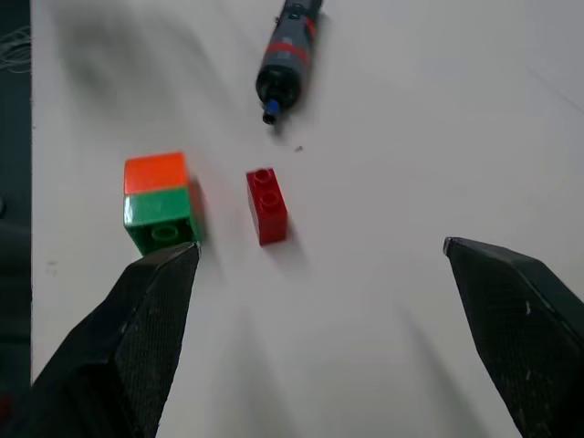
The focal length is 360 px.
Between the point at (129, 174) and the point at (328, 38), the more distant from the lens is the point at (328, 38).
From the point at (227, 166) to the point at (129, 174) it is 6.3 centimeters.
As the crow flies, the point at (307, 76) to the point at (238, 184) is 11.8 centimeters.
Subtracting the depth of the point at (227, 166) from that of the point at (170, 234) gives -4.5 centimeters.
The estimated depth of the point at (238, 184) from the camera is 22.1 centimeters.
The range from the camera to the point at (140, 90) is 26.1 centimeters.
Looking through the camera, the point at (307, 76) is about 28.0 centimeters away.
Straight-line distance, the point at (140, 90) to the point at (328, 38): 16.2 centimeters.
